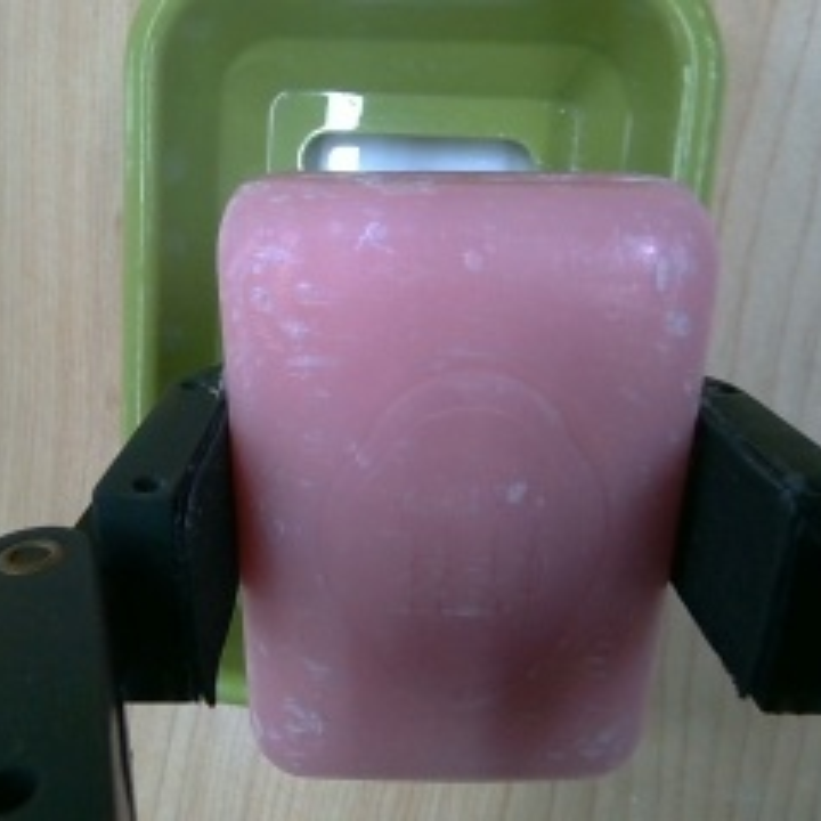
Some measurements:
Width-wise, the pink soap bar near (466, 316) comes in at 0.043 meters.
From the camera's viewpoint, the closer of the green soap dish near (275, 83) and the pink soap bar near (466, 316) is the pink soap bar.
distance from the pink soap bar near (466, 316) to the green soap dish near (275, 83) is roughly 0.101 meters
